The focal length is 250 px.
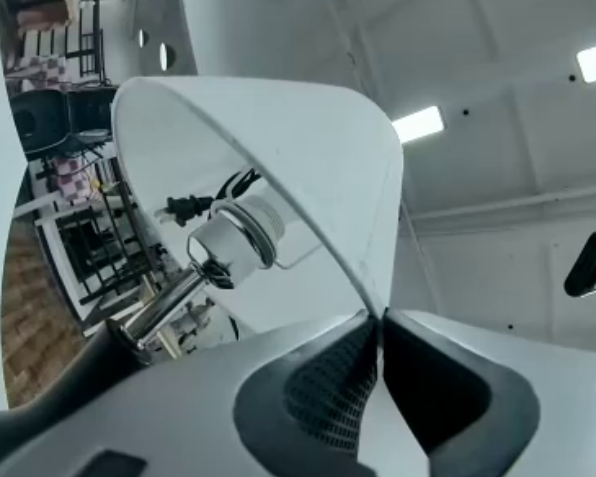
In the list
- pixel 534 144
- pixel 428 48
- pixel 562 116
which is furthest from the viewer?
pixel 428 48

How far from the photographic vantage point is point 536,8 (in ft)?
2.855

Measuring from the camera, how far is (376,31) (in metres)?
2.208

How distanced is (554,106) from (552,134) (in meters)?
0.266

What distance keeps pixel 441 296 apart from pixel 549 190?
2016mm

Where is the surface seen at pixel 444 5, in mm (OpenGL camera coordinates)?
(1351, 2368, -1496)

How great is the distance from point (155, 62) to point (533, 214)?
6414 mm

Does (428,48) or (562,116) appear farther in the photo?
(428,48)

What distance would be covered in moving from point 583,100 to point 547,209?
1.121 m

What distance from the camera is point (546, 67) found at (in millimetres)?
1080

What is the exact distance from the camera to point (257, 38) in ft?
10.194

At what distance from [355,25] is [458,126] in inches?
75.12

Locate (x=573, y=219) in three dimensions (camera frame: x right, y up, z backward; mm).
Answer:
(2533, 32, -1401)

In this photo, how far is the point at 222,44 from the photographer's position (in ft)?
9.380

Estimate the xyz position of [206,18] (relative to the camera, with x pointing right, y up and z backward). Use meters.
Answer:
(-1.513, 2.909, -2.696)

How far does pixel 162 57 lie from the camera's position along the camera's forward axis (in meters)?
3.650

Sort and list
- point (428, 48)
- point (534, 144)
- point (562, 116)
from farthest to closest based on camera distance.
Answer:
point (428, 48), point (534, 144), point (562, 116)

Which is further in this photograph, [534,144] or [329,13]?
[329,13]

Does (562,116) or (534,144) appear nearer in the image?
(562,116)

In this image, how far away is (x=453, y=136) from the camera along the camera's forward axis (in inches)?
82.71

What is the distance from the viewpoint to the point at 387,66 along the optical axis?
232.7 centimetres

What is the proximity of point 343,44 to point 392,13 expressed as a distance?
75.8cm

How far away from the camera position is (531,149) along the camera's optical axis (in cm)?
151.5
